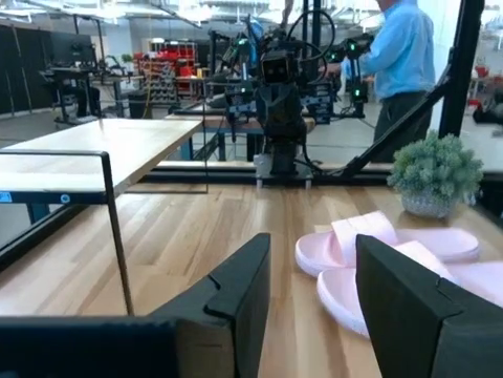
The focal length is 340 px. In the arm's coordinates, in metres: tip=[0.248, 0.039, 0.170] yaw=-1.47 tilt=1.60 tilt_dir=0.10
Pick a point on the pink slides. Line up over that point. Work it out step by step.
Pink slides: at (490, 284)
Spot straight below the gripper: below the picture
Gap right in the picture ≈ 0.223 m
Gap up in the picture ≈ 0.227 m
Picture right, in the arm's axes = (cos(yaw), sin(yaw)) = (cos(-1.47), sin(-1.47)) = (0.101, -0.995)
Picture up, in the arm's axes = (-sin(yaw), cos(yaw)) = (0.995, 0.101)
Move = gap right × picture right + gap up × picture up = 0.223 × (0.101, -0.995) + 0.227 × (0.995, 0.101) = (0.248, -0.199) m
Goal = tip + move = (0.248, 0.039) + (0.248, -0.199) = (0.496, -0.160) m
Distance to move = √(0.248² + (-0.199)²) = 0.318 m
Lined up to begin with (within 0.02 m)? 0.318 ≥ 0.02, so no
